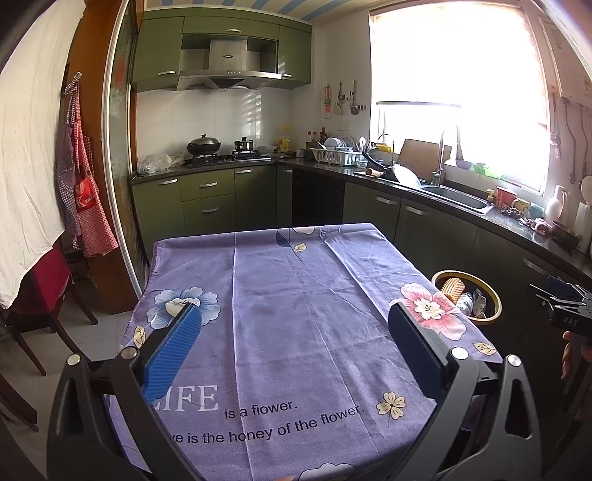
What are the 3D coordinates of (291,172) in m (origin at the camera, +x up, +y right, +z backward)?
(0.577, -0.020, -1.830)

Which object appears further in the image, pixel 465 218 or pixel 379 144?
pixel 379 144

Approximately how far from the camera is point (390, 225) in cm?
111.9

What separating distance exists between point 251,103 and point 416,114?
1705 mm

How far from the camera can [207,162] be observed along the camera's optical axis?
6.094 ft

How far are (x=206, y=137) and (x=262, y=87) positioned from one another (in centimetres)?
91.3

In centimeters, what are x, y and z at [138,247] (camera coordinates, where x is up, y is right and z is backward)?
(-4.0, -124.3, -150.8)

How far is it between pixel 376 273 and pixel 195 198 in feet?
5.477

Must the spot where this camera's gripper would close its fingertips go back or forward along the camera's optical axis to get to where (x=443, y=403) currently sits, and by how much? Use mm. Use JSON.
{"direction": "back", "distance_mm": 88}

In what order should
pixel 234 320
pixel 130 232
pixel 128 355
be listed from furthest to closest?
pixel 130 232 → pixel 234 320 → pixel 128 355

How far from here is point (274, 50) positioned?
1700mm

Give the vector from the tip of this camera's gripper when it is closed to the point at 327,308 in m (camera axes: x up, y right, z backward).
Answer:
(-0.082, 0.059, -0.263)

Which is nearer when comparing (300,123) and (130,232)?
(130,232)

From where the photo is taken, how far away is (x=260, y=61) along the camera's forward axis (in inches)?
76.83

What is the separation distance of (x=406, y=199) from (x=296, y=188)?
3.303 ft

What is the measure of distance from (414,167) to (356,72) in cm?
107.8

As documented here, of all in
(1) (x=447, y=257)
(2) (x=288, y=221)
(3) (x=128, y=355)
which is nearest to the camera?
(3) (x=128, y=355)

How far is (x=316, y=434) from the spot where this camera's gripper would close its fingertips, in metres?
0.192

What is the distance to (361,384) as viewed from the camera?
250 millimetres

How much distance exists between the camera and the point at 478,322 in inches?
14.75

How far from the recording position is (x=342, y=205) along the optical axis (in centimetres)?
141.2

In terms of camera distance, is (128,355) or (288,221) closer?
(128,355)

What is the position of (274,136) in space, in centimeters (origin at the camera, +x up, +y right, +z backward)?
(123.2, -22.6, -243.5)

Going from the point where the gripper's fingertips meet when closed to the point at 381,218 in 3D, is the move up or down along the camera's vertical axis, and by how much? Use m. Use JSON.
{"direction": "up", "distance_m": 0.163}

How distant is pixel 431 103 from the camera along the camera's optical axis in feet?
3.969

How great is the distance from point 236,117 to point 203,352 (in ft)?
7.953

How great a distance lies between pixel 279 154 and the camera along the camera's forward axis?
7.573 ft
